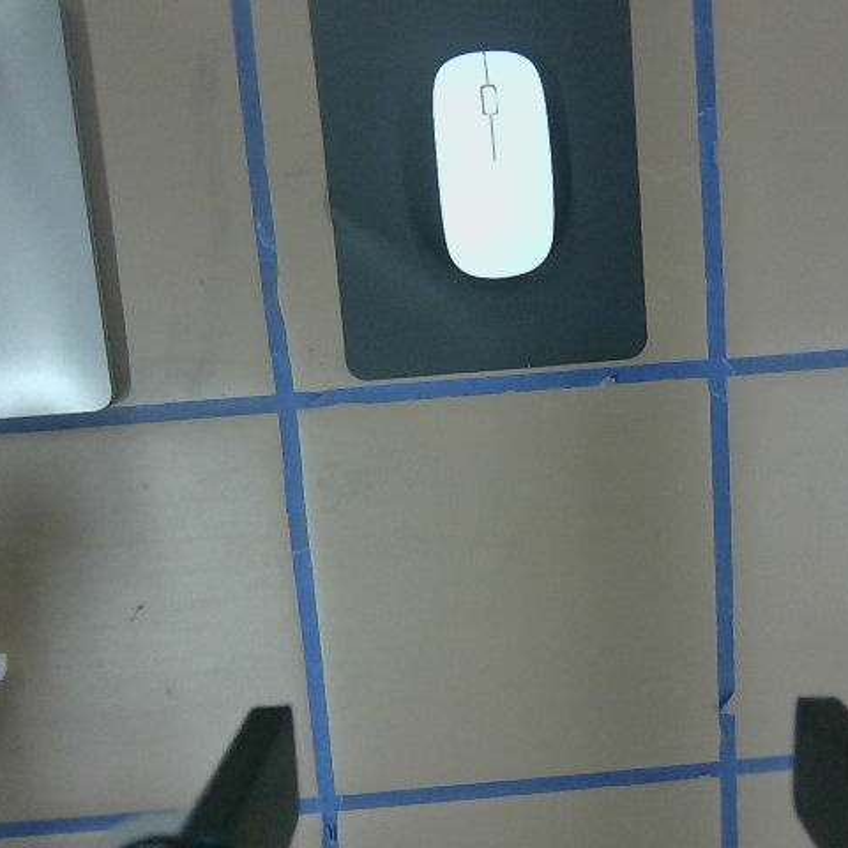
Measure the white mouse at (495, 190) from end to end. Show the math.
Physical size: about 11.1 cm
Edges: (485, 51), (502, 278)
Size in the image = sqrt((502 - 485)^2 + (278 - 51)^2) = 228 px
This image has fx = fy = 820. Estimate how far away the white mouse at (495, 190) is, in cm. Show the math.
Depth = focal length * physical size / size in the image = 820 * 11.1 / 228 = 39.9 cm
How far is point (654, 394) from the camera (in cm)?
45.1
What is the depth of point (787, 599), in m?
0.473
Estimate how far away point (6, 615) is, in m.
0.456
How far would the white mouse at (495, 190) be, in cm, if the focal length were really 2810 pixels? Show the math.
Depth = focal length * physical size / size in the image = 2810 * 11.1 / 228 = 136.8 cm
